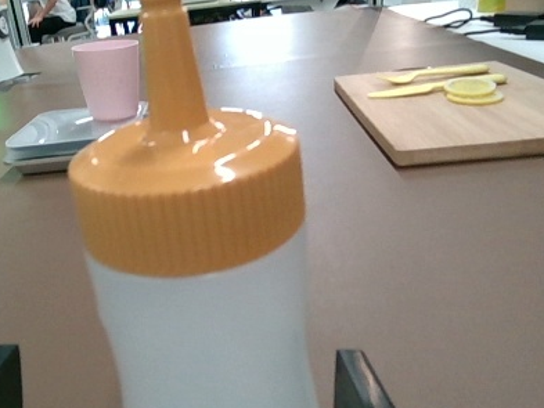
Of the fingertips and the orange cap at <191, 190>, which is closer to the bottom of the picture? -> the fingertips
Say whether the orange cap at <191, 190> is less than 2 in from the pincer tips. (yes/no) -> no
